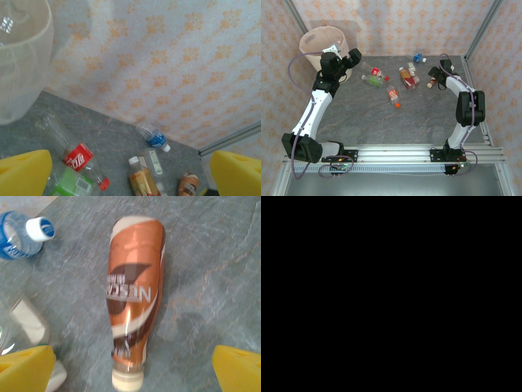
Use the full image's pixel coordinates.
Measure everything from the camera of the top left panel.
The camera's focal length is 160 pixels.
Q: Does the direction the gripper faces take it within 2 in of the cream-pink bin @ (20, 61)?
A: No.
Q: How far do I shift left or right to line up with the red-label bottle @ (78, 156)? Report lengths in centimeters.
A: I'd say 12.4 cm left.
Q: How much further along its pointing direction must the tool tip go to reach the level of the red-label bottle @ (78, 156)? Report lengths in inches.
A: 8.3 in.
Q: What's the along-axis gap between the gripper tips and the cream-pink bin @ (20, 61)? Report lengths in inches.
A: I'd say 3.7 in.
